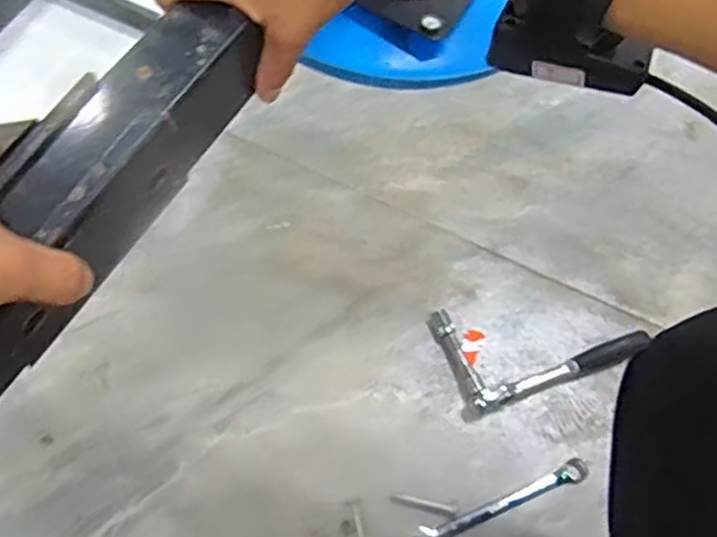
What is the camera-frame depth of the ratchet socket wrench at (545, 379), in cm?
71.5
